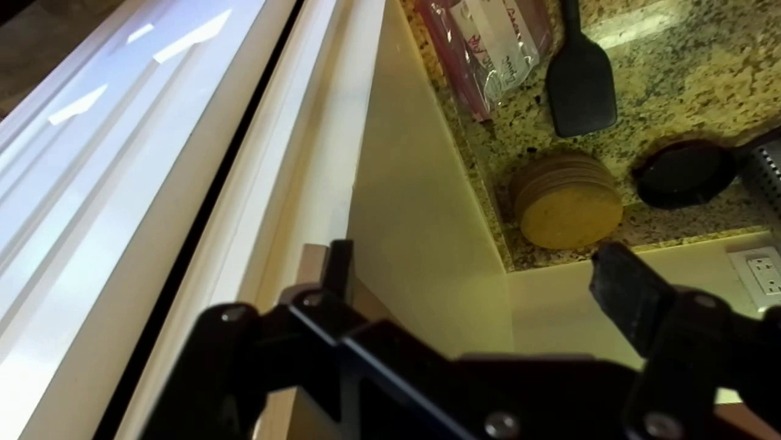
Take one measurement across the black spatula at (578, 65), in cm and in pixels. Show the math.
Actual size ≈ 8.9 cm
Opposite edges: (547, 70), (609, 62)
Apparent size = √((609 - 547)² + (70 - 62)²) = 63 px
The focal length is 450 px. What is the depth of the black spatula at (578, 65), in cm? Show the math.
Depth = focal length × actual size / apparent size = 450 × 8.9 / 63 = 63.6 cm
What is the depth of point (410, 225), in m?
0.400
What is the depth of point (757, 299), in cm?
72.0
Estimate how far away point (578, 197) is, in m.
0.777
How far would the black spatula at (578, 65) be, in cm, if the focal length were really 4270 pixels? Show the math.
Depth = focal length × actual size / apparent size = 4270 × 8.9 / 63 = 603.2 cm
